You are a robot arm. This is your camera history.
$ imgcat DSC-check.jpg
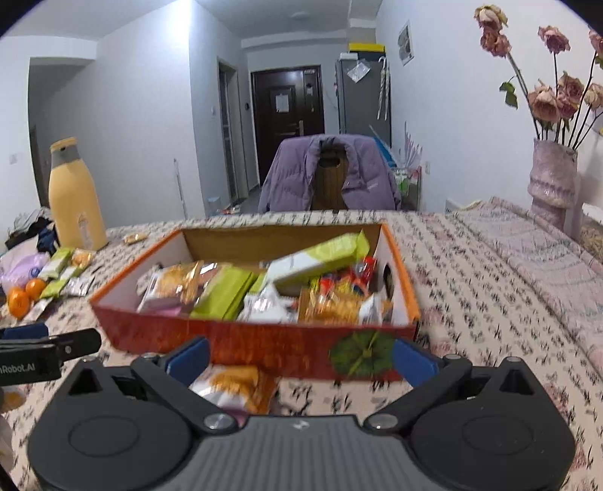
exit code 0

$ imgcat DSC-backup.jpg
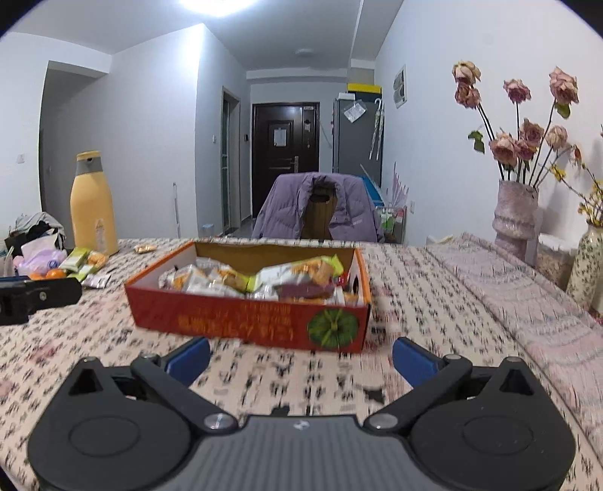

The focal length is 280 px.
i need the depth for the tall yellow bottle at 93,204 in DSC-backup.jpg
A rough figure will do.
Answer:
Maybe 23 in.
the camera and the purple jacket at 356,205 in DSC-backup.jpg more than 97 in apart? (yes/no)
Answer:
no
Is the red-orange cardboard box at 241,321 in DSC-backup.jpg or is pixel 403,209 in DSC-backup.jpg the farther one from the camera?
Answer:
Pixel 403,209 in DSC-backup.jpg is more distant.
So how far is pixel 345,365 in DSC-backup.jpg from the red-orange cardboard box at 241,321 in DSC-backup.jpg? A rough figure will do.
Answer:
Around 5 in, point to point.
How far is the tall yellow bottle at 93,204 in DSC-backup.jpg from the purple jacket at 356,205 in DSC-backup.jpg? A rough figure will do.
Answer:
Estimated: 43 in.
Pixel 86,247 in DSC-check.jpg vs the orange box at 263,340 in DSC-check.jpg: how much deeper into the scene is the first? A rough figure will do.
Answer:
Approximately 13 in.
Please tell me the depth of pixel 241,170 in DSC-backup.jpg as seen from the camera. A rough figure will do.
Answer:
Pixel 241,170 in DSC-backup.jpg sits about 166 in away.
